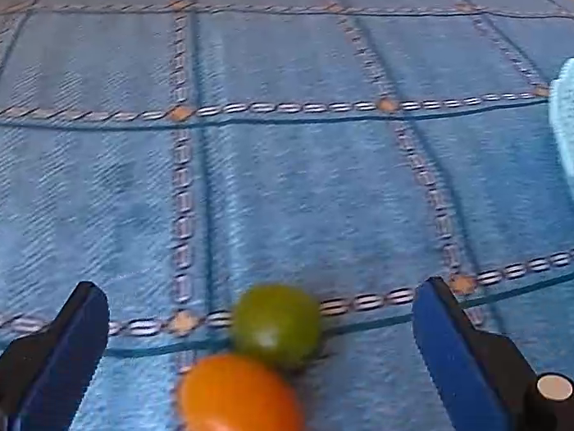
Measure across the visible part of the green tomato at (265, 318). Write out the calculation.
Real size ~ 3.2 cm
Opposite edges: (234, 305), (318, 342)
Size in pixels = sqrt((318 - 234)**2 + (342 - 305)**2) = 92 px
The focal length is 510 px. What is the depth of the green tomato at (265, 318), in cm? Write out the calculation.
Depth = focal length * real size / size in pixels = 510 * 3.2 / 92 = 17.7 cm
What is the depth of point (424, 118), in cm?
30.3
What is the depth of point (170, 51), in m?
0.328
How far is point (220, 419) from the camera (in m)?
0.141
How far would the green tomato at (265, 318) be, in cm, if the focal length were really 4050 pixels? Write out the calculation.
Depth = focal length * real size / size in pixels = 4050 * 3.2 / 92 = 140.9 cm
